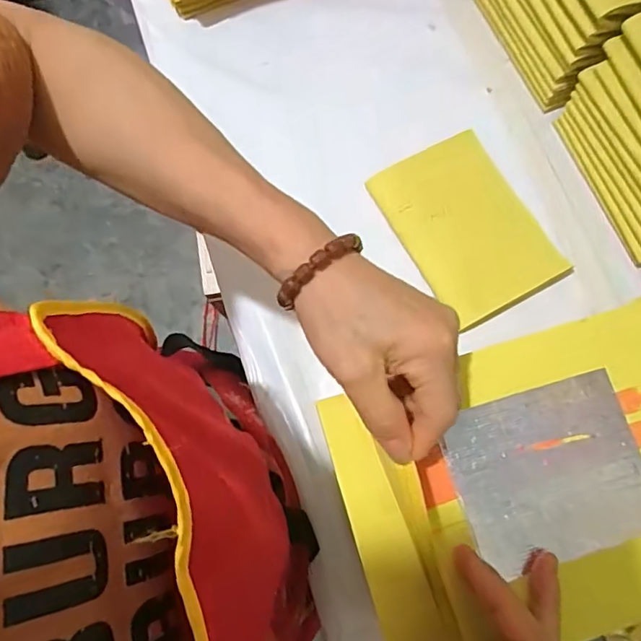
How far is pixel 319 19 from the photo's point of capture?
1.783 ft

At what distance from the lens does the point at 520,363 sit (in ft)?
1.025

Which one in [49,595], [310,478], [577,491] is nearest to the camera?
[49,595]

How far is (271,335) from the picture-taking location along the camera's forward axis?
470 millimetres

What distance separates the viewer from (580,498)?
0.976 ft

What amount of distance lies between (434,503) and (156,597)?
0.157 meters

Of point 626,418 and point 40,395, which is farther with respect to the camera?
point 626,418

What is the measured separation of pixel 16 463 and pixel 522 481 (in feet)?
0.825

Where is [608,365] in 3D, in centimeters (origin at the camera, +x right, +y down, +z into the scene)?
(16.6, 2.6, 31.1)

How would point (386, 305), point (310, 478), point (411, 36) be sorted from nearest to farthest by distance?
point (386, 305)
point (310, 478)
point (411, 36)

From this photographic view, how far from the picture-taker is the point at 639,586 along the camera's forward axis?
0.298 metres

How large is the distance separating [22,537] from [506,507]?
23.9cm

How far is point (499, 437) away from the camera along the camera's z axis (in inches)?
12.07

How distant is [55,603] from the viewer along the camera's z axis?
0.157m

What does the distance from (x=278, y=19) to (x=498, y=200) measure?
11.39 inches

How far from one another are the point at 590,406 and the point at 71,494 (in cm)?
27.0

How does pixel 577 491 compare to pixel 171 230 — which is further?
pixel 171 230

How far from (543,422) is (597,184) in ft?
0.928

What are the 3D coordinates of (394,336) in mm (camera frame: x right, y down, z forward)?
(33, 7, 245)

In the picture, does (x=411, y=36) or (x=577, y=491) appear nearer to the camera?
(x=577, y=491)

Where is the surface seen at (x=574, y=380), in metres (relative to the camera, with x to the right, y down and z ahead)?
(0.146, 0.034, 0.311)

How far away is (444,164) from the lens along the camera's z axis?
0.492 metres

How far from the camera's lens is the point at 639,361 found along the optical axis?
312mm
